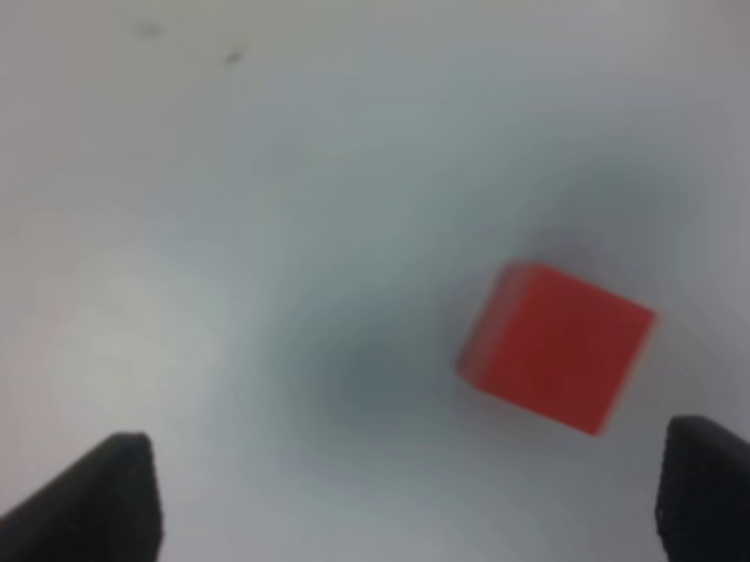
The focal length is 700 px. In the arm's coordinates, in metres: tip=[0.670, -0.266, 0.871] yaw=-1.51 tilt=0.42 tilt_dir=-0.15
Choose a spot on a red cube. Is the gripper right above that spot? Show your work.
Red cube: at (553, 345)
Spot straight below the gripper: (350, 377)
Gap right in the image ≈ 0.058 m
Gap up in the image ≈ 0.014 m
Image right, in the arm's axes = (cos(yaw), sin(yaw)) = (cos(-1.51), sin(-1.51)) = (0.061, -0.998)
Image up, in the arm's axes = (-sin(yaw), cos(yaw)) = (0.998, 0.061)
Move = gap right × image right + gap up × image up = 0.058 × (0.061, -0.998) + 0.014 × (0.998, 0.061) = (0.018, -0.057) m
Goal = tip + move = (0.670, -0.266) + (0.018, -0.057) = (0.688, -0.323) m
Distance to move = √(0.018² + (-0.057)²) = 0.060 m
Lined up (within 0.02 m)? 0.060 ≥ 0.02, so no
